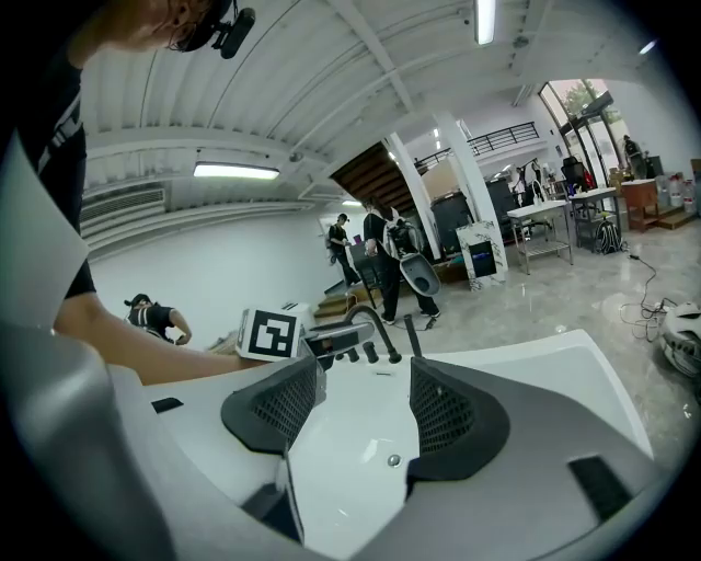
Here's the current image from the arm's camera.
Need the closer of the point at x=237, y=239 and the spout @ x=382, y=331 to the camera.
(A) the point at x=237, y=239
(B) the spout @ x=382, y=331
B
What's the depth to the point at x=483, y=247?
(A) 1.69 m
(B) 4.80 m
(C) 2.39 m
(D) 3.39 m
A
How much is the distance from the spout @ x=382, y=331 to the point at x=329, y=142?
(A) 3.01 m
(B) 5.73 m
A
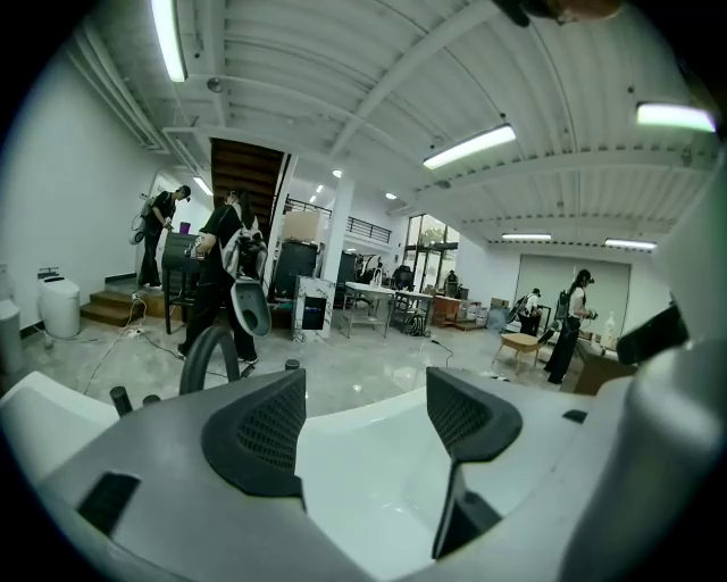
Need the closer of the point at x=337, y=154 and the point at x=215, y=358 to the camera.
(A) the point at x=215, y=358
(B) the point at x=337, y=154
A
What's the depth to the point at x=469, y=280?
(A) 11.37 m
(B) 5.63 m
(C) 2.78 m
B
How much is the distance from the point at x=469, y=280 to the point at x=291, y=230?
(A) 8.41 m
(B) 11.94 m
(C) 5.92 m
C
